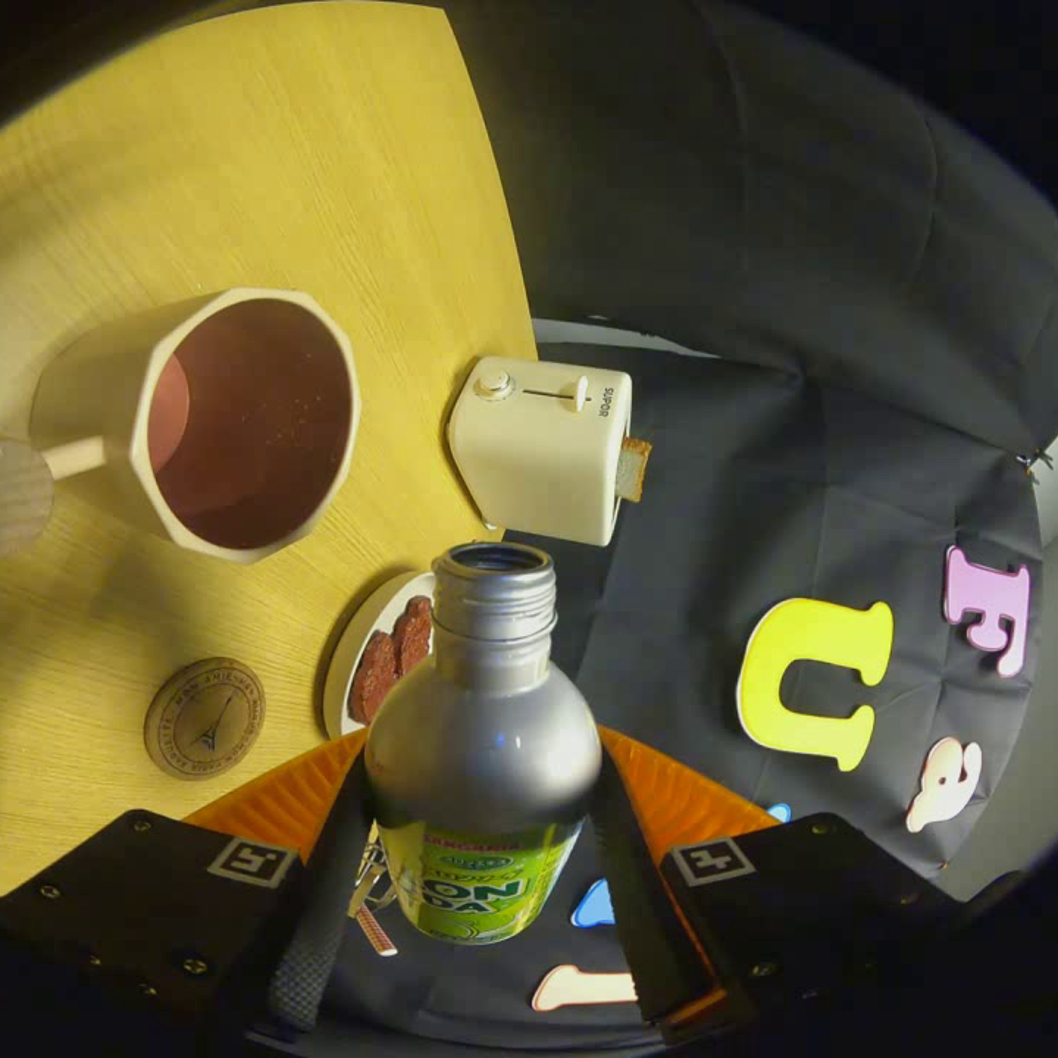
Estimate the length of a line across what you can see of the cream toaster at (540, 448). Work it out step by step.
Actual size ≈ 15.6 cm
Edges: (447, 436), (619, 459)
Size in pixels = √((619 − 447)² + (459 − 436)²) = 174 px
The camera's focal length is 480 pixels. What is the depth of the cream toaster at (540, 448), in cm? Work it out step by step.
Distance = focal length × actual size ÷ size in pixels = 480 × 15.6 ÷ 174 = 43.0 cm
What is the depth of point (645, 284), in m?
0.765
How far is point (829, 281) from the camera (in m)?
0.574
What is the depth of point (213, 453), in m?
0.159
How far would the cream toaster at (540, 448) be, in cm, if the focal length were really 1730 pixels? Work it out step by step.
Distance = focal length × actual size ÷ size in pixels = 1730 × 15.6 ÷ 174 = 155.1 cm
